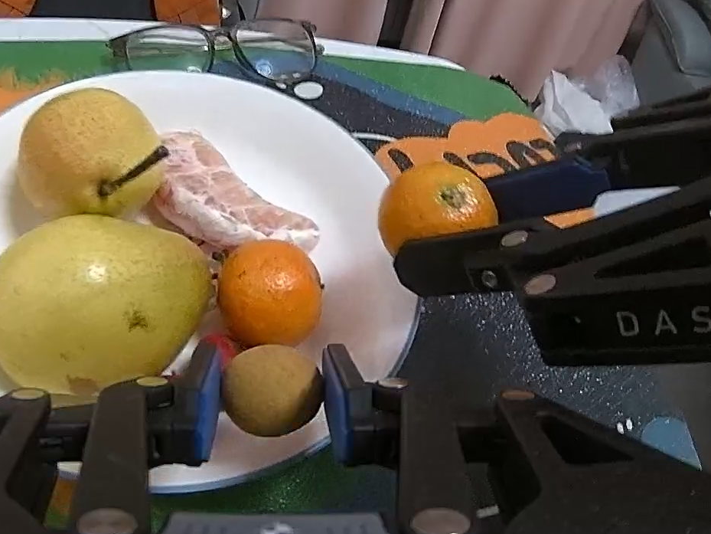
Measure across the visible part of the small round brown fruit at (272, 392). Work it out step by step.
Physical size ≈ 2.4 cm
Endpoints: (272, 345), (272, 436)
Size in pixels = 436 - 345 = 91 px
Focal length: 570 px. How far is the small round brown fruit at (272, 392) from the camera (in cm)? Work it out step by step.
Distance = focal length · physical size / size in pixels = 570 · 2.4 / 91 = 15.0 cm
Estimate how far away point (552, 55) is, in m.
1.656
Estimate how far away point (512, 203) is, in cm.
18.3
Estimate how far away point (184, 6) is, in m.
0.570
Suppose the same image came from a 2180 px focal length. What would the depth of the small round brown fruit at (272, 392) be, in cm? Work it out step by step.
Distance = focal length · physical size / size in pixels = 2180 · 2.4 / 91 = 57.5 cm
